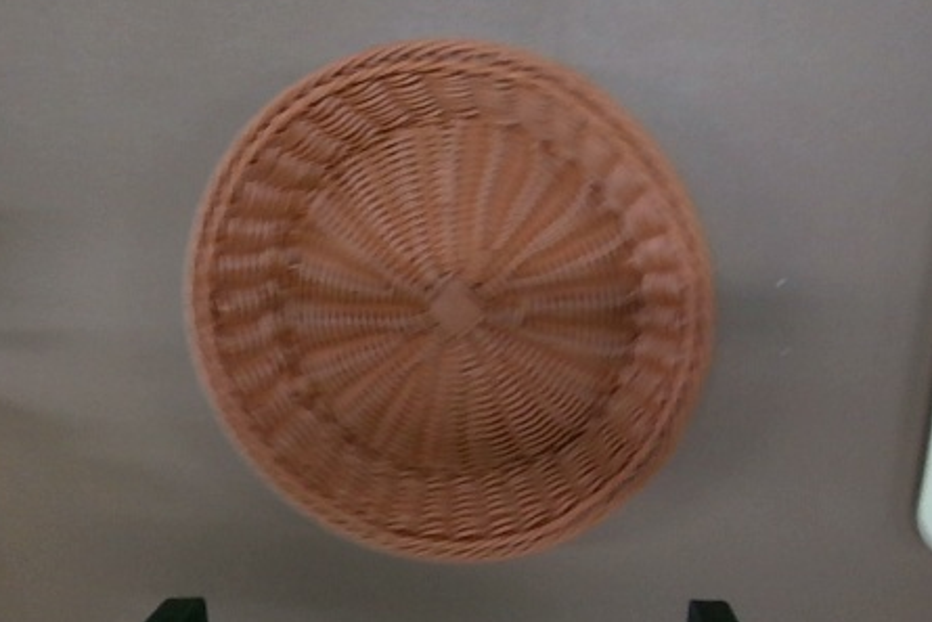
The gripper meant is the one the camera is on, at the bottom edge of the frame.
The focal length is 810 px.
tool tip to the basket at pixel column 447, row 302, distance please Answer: About 13 inches.
